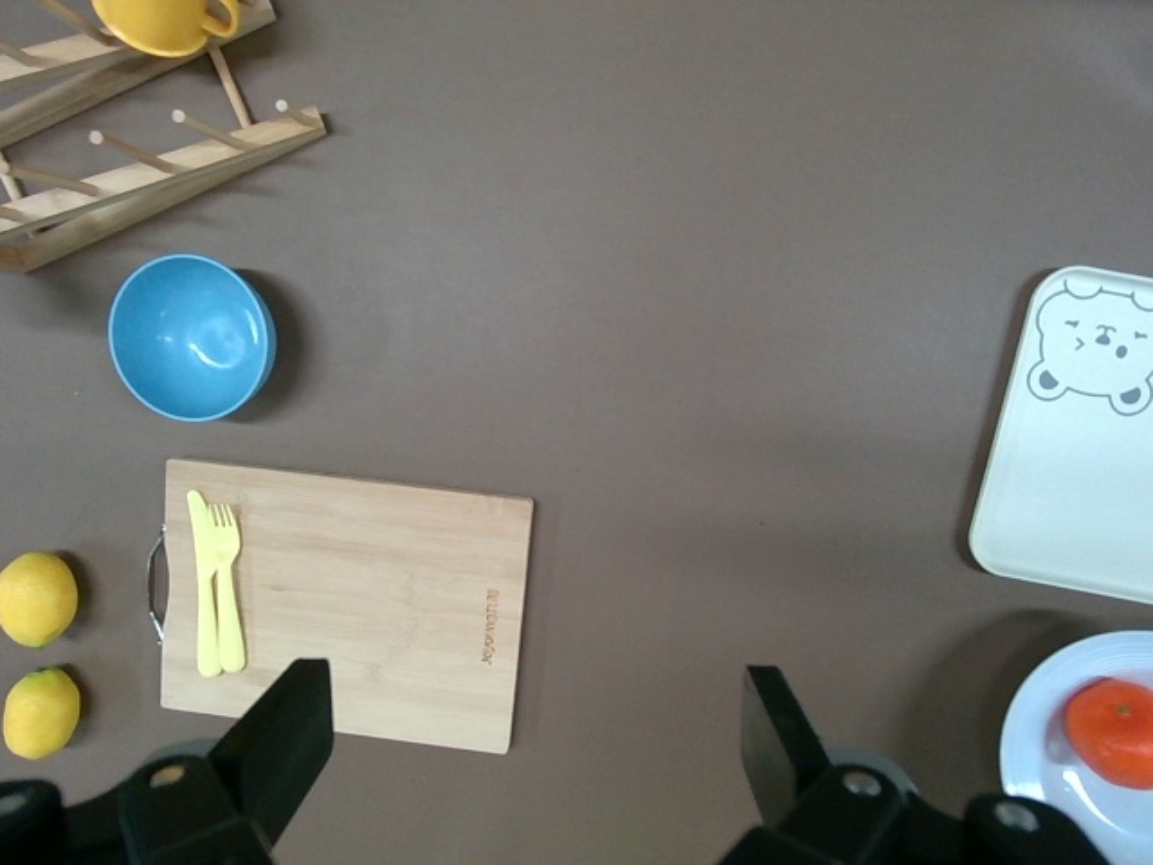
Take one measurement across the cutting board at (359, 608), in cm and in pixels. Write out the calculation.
Actual size ≈ 32.3 cm
Edges: (170, 587), (519, 626)
Size in the image = √((519 - 170)² + (626 - 587)²) = 351 px
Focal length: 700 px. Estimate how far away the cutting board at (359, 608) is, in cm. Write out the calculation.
Depth = focal length · actual size / size in the image = 700 · 32.3 / 351 = 64.4 cm
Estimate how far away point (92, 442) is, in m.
0.634
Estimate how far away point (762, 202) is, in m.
0.582
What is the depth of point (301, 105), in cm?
58.8
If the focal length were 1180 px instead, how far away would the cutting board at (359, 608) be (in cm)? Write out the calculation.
Depth = focal length · actual size / size in the image = 1180 · 32.3 / 351 = 108.6 cm
